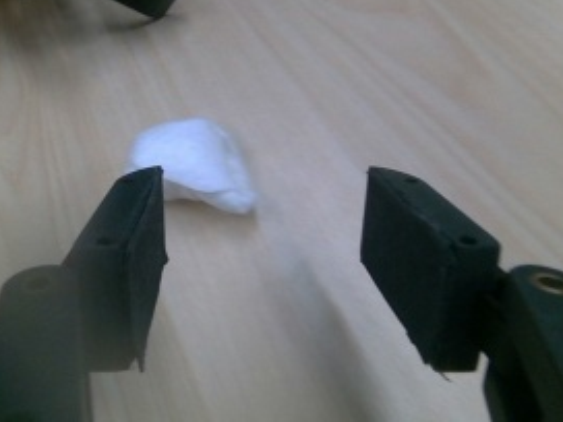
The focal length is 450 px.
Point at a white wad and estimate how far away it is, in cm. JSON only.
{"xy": [193, 166], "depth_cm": 14.6}
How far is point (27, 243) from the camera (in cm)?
16.5
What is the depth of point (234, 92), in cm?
19.1
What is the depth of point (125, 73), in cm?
20.5
